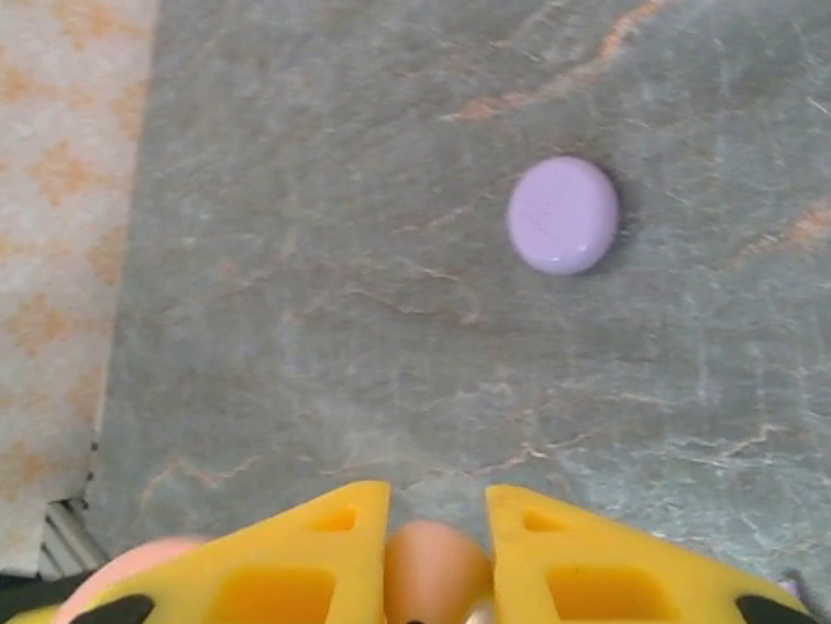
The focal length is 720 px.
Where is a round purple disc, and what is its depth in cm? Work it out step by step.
Position in the image: (564, 213)
Endpoints: (564, 156), (564, 274)
Span in the image = 274 - 156 = 118 px
True span ≈ 4.8 cm
Depth = focal length × true span / span in the image = 720 × 4.8 / 118 = 29.3 cm
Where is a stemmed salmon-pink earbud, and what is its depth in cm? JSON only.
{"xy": [435, 584], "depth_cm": 8.1}
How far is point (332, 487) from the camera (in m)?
0.410
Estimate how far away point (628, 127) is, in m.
0.297
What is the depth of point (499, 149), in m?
0.343
